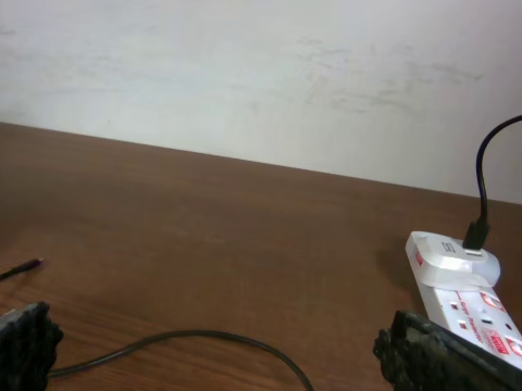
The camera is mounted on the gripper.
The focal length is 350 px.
- Euclidean distance to the white adapter at (x=457, y=272) from fingertips: 32cm
